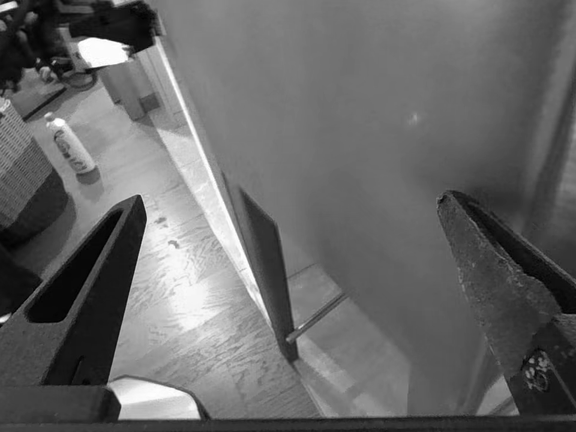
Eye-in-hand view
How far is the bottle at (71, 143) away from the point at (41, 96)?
1.0 m
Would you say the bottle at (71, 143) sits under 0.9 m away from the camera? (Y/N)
N
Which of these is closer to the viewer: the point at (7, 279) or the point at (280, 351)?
the point at (280, 351)
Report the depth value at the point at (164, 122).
1.7 m
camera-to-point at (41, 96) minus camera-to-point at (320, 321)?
1.3 m
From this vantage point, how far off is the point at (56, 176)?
1.4 m
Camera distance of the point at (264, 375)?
0.8 m
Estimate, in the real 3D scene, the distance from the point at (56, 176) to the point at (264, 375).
1.1 m
